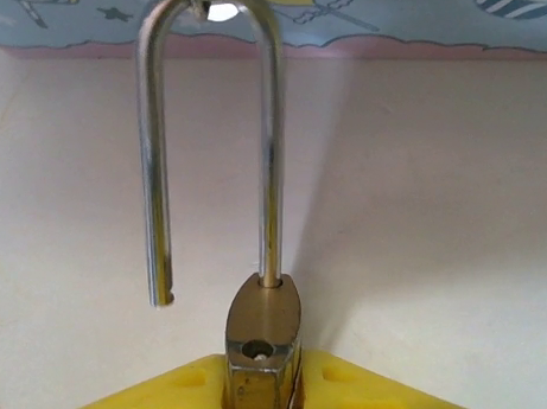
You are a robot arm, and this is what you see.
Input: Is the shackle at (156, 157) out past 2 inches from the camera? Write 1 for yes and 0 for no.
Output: 1
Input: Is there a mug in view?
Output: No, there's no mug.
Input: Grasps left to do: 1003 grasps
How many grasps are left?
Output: 1003 grasps
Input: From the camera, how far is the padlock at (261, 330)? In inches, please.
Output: 3.2
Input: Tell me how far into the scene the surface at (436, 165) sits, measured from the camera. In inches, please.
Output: 3.9
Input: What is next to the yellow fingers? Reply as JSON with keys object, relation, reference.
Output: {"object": "padlock", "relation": "next to", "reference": "yellow fingers"}
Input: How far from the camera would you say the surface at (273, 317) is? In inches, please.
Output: 3.3
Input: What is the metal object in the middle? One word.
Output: Padlock
